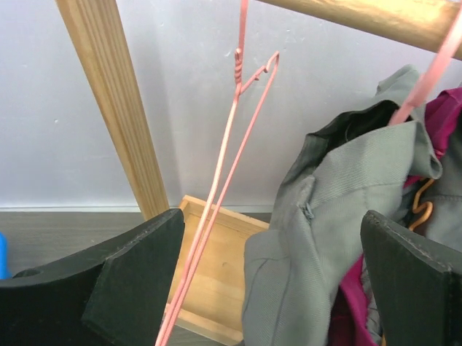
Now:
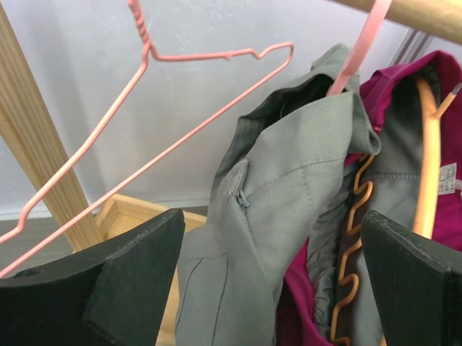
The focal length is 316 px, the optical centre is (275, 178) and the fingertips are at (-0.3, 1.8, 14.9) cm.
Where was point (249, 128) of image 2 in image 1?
[315, 144]
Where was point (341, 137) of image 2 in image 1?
[402, 162]
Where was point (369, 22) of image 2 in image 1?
[437, 60]
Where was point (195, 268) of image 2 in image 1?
[261, 267]
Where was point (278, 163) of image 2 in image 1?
[341, 182]
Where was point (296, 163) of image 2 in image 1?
[359, 184]
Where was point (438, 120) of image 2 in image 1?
out of view
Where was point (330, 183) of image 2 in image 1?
[389, 203]
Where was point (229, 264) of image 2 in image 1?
[292, 266]
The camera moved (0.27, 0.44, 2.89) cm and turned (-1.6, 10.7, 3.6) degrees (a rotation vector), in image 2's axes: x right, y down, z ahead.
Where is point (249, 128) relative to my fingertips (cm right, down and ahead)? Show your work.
Same point in image 1: (315, 144)
Lens distortion: small
Corrected for the turn = (315, 144) rotated by (1.6, -10.7, -3.6) degrees = (253, 135)
Shift in y = 135 - 128 = 7 px, too small to triangulate
Estimated depth ≈ 32.2 cm
Right of the camera = (x - centre x) · depth / focal length = (249 - 275) · 32.2 / 316 = -2.6 cm
Down from the camera = (y - centre y) · depth / focal length = (128 - 178) · 32.2 / 316 = -5.1 cm
Offset = (right, down, depth) - fingertips = (-2.6, -5.1, 32.2) - (-0.3, 1.8, 14.9) = (-2.3, -6.9, 17.3) cm
Between the fingers? no
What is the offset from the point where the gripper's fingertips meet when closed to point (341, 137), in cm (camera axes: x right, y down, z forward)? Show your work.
Same point in image 1: (402, 162)
Lens distortion: small
Corrected for the turn = (402, 162) rotated by (1.6, -10.7, -3.6) degrees = (336, 148)
Shift in y = 148 - 137 = 11 px
Pixels from centre = 148 - 178 = -30 px
Depth = (focal length · move down - pixels from centre · move ahead) / shift = (316 · 0.44 - (-30) · 2.89) / 11 = (139.04 - (-86.7)) / 11 = 225.74 / 11 = 20.5 cm
Right of the camera = (x - centre x) · depth / focal length = (341 - 275) · 20.5 / 316 = 4.3 cm
Down from the camera = (y - centre y) · depth / focal length = (137 - 178) · 20.5 / 316 = -2.7 cm
Offset = (right, down, depth) - fingertips = (4.3, -2.7, 20.5) - (-0.3, 1.8, 14.9) = (4.6, -4.5, 5.6) cm
Between the fingers? no
